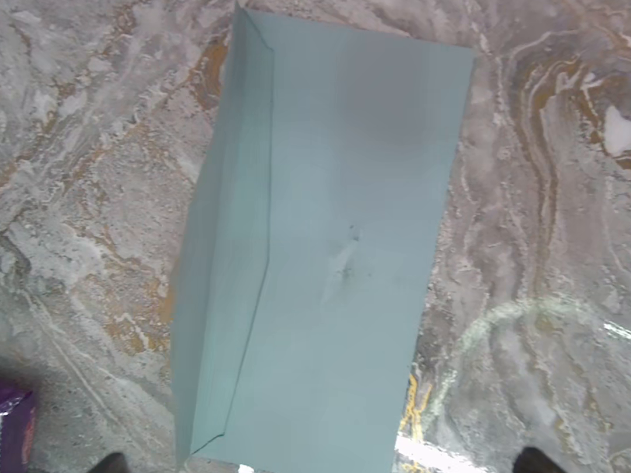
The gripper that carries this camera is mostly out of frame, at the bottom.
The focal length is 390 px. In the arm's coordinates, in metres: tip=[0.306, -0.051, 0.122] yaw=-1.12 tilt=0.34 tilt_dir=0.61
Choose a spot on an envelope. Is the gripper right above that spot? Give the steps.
Envelope: at (319, 200)
Spot straight below the gripper: (336, 320)
Gap right in the image ≈ -0.008 m
Gap up in the image ≈ 0.058 m
Image right, in the arm's axes = (cos(yaw), sin(yaw)) = (cos(-1.12), sin(-1.12)) = (0.436, -0.900)
Image up, in the arm's axes = (-sin(yaw), cos(yaw)) = (0.900, 0.436)
Move = gap right · image right + gap up · image up = -0.008 · (0.436, -0.900) + 0.058 · (0.900, 0.436) = (0.049, 0.032) m
Target = tip + move = (0.306, -0.051) + (0.049, 0.032) = (0.355, -0.019) m
Length of the move = √(0.049² + 0.032²) = 0.059 m
Lined up (within 0.02 m)? 0.059 ≥ 0.02, so no
